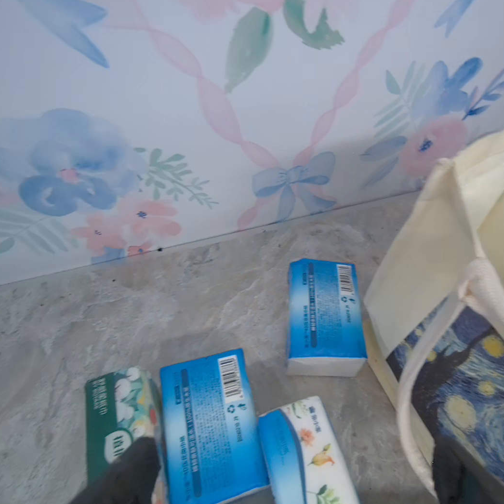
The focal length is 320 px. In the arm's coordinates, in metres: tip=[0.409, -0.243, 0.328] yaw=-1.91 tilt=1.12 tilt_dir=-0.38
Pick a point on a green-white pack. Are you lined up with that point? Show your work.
Green-white pack: pixel (114, 422)
Spot straight below the gripper: (275, 499)
Gap right in the image ≈ -0.148 m
Gap up in the image ≈ 0.055 m
Image right, in the arm's axes = (cos(yaw), sin(yaw)) = (cos(-1.91), sin(-1.91)) = (-0.333, -0.943)
Image up, in the arm's axes = (-sin(yaw), cos(yaw)) = (0.943, -0.333)
Move = gap right × image right + gap up × image up = -0.148 × (-0.333, -0.943) + 0.055 × (0.943, -0.333) = (0.101, 0.121) m
New position = tip + move = (0.409, -0.243) + (0.101, 0.121) = (0.510, -0.122) m
Length of the move = √(0.101² + 0.121²) = 0.158 m
Lined up (within 0.02 m)? 0.158 ≥ 0.02, so no
